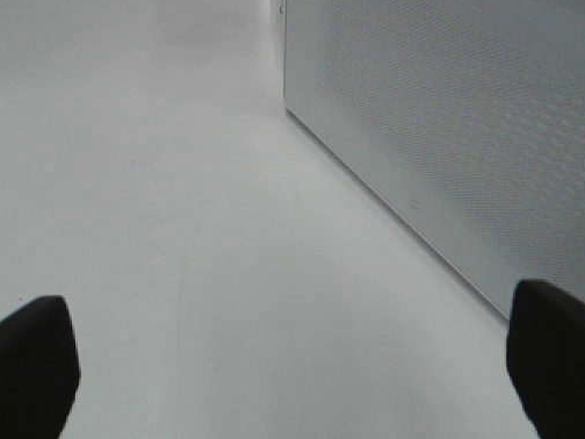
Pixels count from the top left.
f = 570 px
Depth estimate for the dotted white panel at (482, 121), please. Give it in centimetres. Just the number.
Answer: 33.7
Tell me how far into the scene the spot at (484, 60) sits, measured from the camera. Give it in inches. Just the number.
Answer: 12.5
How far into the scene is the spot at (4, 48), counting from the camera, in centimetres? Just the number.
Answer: 61.0
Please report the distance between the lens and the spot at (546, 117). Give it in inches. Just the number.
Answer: 11.8
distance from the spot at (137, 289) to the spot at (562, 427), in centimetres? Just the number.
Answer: 35.8
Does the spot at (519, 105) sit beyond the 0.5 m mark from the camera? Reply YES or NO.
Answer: NO
